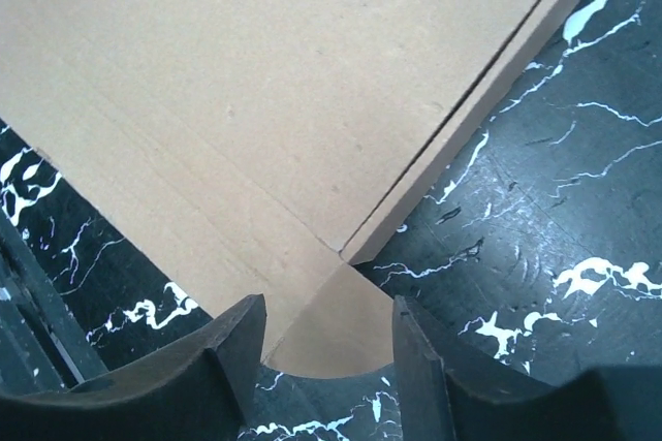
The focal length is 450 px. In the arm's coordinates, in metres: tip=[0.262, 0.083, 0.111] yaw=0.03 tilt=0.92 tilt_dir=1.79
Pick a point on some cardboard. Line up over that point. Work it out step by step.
Cardboard: pixel (255, 126)
Going straight down, the gripper lands at: (352, 296)
Gap right in the picture: about -0.041 m
Gap up in the picture: about 0.073 m
Picture right, in the arm's axes = (cos(yaw), sin(yaw)) = (cos(0.03), sin(0.03)) = (1.000, 0.030)
Picture up, in the arm's axes = (-sin(yaw), cos(yaw)) = (-0.030, 1.000)
Move = gap right * picture right + gap up * picture up = -0.041 * (1.000, 0.030) + 0.073 * (-0.030, 1.000) = (-0.043, 0.072) m
Goal = tip + move = (0.262, 0.083) + (-0.043, 0.072) = (0.219, 0.155) m
Distance to move = sqrt((-0.043)^2 + 0.072^2) = 0.084 m
Lined up before the move (within 0.02 m)? 0.084 >= 0.02, so no
